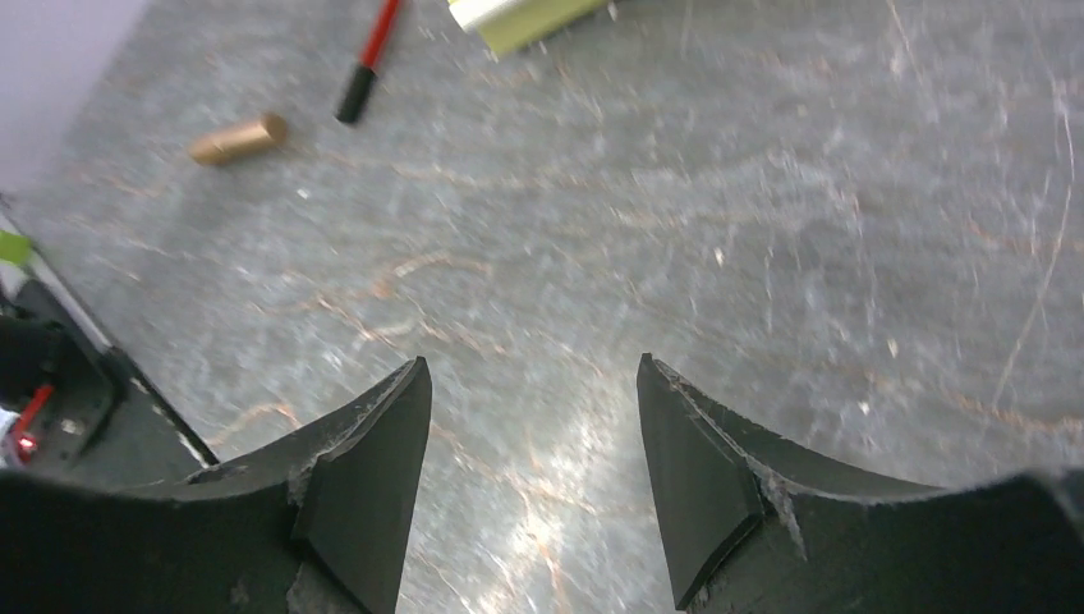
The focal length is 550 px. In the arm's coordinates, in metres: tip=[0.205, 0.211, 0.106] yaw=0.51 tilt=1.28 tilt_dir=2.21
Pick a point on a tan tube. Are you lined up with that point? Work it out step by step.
Tan tube: pixel (249, 137)
Where the gripper would land, going straight down: (627, 423)
Offset right in the image: about -0.247 m
Offset up in the image: about 0.206 m
Image right, in the arm's axes = (cos(yaw), sin(yaw)) = (cos(0.51), sin(0.51)) = (0.873, 0.488)
Image up, in the arm's axes = (-sin(yaw), cos(yaw)) = (-0.488, 0.873)
Move = offset right * image right + offset up * image up = -0.247 * (0.873, 0.488) + 0.206 * (-0.488, 0.873) = (-0.316, 0.059) m
Target = tip + move = (0.205, 0.211) + (-0.316, 0.059) = (-0.111, 0.270) m
Length of the move = sqrt((-0.316)^2 + 0.059^2) = 0.321 m
Lined up (within 0.02 m)? 0.321 >= 0.02, so no
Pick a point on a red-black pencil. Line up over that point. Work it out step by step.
Red-black pencil: pixel (363, 79)
Where the gripper would land, going straight down: (627, 423)
Offset right in the image: about -0.158 m
Offset up in the image: about 0.227 m
Image right, in the arm's axes = (cos(yaw), sin(yaw)) = (cos(0.51), sin(0.51)) = (0.873, 0.488)
Image up, in the arm's axes = (-sin(yaw), cos(yaw)) = (-0.488, 0.873)
Move = offset right * image right + offset up * image up = -0.158 * (0.873, 0.488) + 0.227 * (-0.488, 0.873) = (-0.249, 0.121) m
Target = tip + move = (0.205, 0.211) + (-0.249, 0.121) = (-0.044, 0.332) m
Length of the move = sqrt((-0.249)^2 + 0.121^2) = 0.277 m
Lined up before the move (within 0.02 m)? 0.277 >= 0.02, so no
